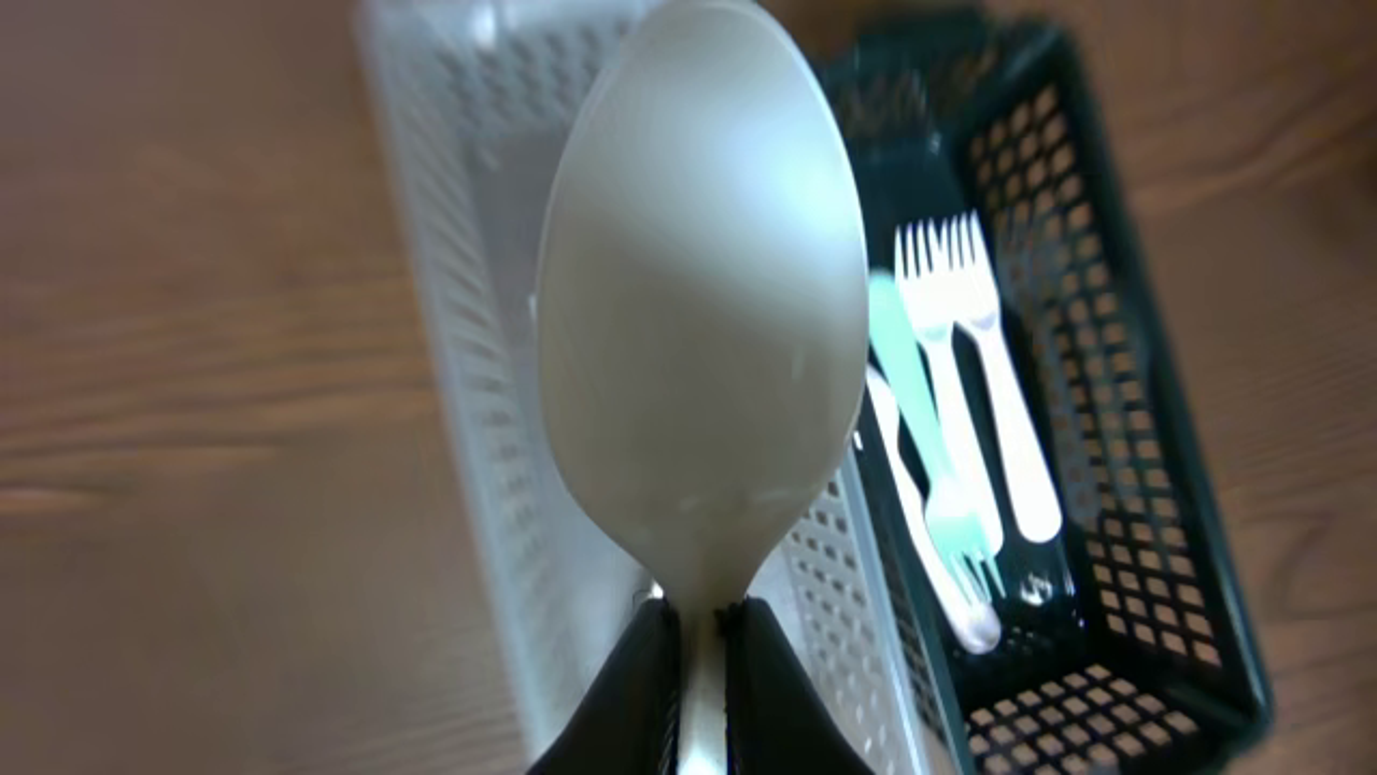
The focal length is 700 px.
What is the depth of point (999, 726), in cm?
30.5
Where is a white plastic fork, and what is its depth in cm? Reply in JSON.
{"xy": [973, 278], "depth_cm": 33.2}
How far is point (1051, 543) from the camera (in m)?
0.333
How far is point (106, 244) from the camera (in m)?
0.290
